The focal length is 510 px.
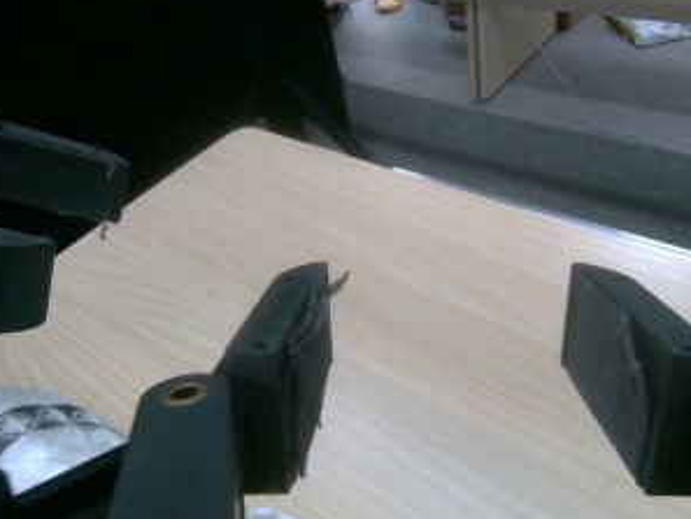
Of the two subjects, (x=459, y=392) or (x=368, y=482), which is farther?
(x=459, y=392)

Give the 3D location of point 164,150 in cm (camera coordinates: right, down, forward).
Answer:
(-44.7, -27.3, 132.1)

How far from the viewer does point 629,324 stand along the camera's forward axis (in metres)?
0.075

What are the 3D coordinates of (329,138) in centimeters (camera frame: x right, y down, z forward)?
(-4.4, -35.9, 152.4)

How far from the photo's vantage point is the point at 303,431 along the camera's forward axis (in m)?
0.078

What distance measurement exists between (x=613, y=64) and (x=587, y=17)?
1.239ft

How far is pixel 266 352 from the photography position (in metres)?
0.070

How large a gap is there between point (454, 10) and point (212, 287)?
203.9 cm

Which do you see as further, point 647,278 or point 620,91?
point 620,91

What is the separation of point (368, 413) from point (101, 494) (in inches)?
10.98

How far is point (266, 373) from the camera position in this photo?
70 millimetres

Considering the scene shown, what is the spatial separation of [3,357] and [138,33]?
952 millimetres

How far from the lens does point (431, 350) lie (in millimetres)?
351

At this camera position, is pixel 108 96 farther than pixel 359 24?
No

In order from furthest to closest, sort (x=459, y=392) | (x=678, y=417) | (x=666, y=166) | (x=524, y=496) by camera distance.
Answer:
(x=666, y=166), (x=459, y=392), (x=524, y=496), (x=678, y=417)

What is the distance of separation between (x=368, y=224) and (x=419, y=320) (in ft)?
0.394

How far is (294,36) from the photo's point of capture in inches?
52.51

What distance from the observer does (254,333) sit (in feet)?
0.245

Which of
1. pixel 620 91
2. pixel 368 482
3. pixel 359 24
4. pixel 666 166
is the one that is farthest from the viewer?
pixel 359 24

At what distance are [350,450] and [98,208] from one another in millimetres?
208

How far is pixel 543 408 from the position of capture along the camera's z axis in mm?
302

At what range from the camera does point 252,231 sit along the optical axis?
488mm

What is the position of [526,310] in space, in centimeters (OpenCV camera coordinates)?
(13.2, 3.7, 35.5)
